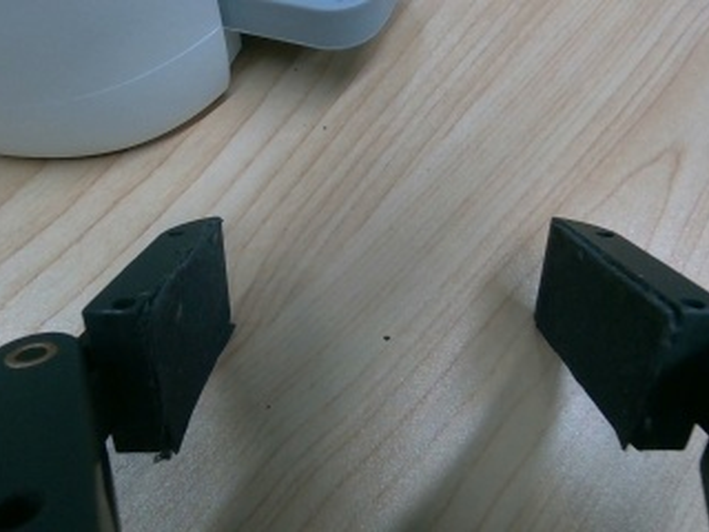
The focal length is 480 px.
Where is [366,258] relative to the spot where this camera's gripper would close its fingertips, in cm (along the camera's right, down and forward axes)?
(-0.1, 0.3, 0.4)

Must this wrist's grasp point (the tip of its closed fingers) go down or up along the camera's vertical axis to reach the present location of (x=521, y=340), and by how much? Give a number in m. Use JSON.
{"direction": "down", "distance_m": 0.021}

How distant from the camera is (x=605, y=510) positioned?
90 millimetres

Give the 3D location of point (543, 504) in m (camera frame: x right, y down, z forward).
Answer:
(0.036, 0.045, 0.090)

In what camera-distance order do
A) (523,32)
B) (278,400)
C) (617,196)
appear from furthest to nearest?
(523,32)
(617,196)
(278,400)

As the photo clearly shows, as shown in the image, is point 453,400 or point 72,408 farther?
point 453,400

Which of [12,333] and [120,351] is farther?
[12,333]

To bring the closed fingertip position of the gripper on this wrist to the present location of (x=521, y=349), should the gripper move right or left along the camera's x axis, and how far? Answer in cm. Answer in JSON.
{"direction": "right", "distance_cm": 3.2}

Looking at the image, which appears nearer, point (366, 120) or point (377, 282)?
point (377, 282)

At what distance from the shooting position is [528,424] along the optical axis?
0.096 metres

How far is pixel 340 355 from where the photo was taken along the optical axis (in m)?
0.102

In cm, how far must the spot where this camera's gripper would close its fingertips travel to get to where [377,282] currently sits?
0.8

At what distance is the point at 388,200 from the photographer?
11.8 centimetres

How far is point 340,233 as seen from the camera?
114mm

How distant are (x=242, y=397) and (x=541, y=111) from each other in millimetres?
107

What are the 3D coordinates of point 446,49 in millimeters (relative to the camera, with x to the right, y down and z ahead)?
(27, -64, 141)

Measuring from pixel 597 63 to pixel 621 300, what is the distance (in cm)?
10.1

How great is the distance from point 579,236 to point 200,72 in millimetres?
92

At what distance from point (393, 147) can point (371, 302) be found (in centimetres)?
4.4

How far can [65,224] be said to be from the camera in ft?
0.373

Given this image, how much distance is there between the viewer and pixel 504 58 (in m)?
0.140

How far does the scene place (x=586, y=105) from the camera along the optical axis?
0.133m

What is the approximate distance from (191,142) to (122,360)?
0.075 m

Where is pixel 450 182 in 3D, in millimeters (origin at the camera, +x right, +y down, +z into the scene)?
(24, -21, 121)

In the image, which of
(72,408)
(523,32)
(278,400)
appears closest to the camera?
(72,408)

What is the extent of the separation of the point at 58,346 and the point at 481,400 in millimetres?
76

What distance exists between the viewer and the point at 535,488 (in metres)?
0.091
